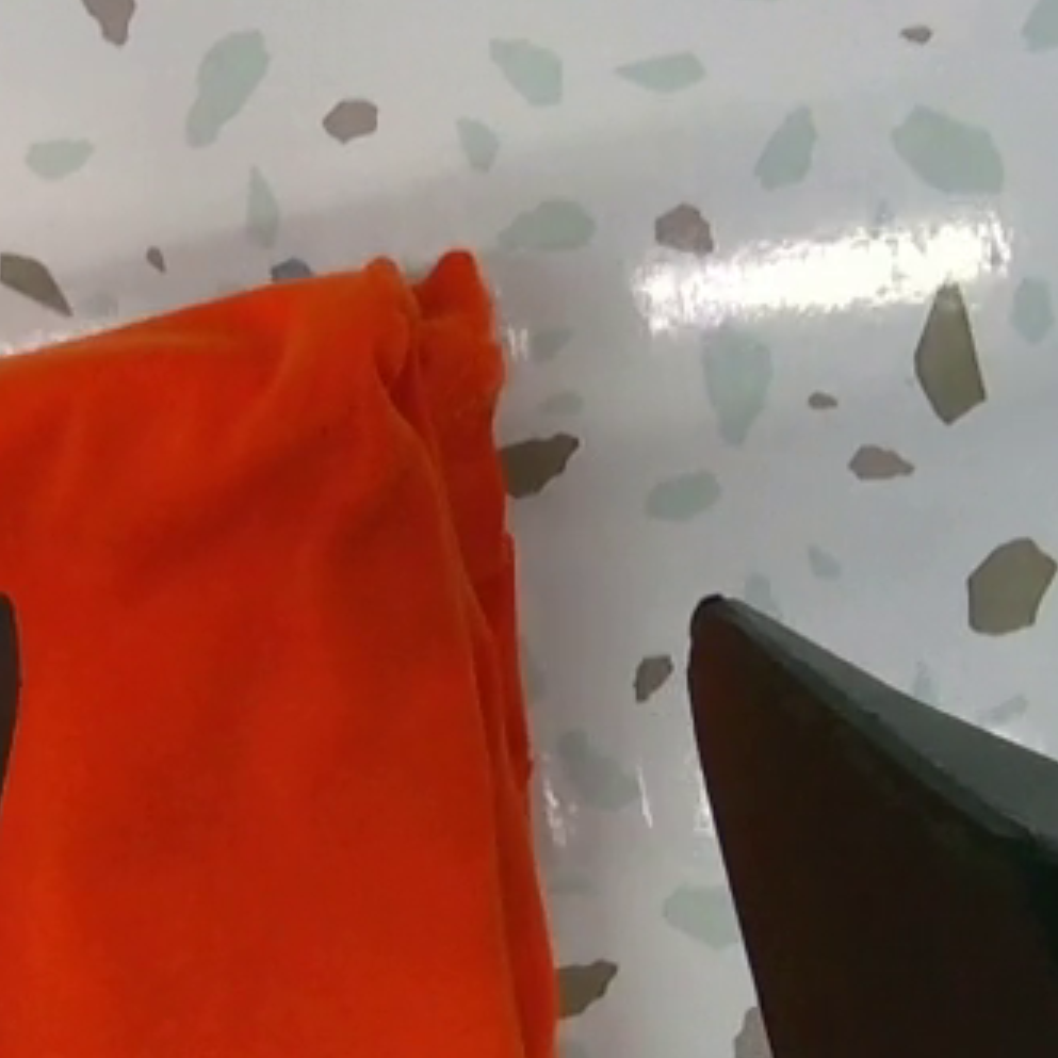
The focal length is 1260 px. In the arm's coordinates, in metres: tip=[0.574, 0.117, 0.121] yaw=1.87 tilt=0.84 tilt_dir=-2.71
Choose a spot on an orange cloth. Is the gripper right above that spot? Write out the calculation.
Orange cloth: at (52, 653)
Spot straight below the gripper: (403, 572)
Error right in the image: about -0.060 m
Error up in the image: about -0.015 m
Image right, in the arm's axes = (cos(yaw), sin(yaw)) = (cos(1.87), sin(1.87)) = (-0.295, 0.956)
Image up, in the arm's axes = (-sin(yaw), cos(yaw)) = (-0.956, -0.295)
Move = error right * image right + error up * image up = -0.060 * (-0.295, 0.956) + (-0.015) * (-0.956, -0.295) = (0.032, -0.053) m
New position = tip + move = (0.574, 0.117) + (0.032, -0.053) = (0.606, 0.064) m
Length of the move = sqrt(0.032^2 + (-0.053)^2) = 0.062 m
Lined up (within 0.02 m)? 0.062 >= 0.02, so no
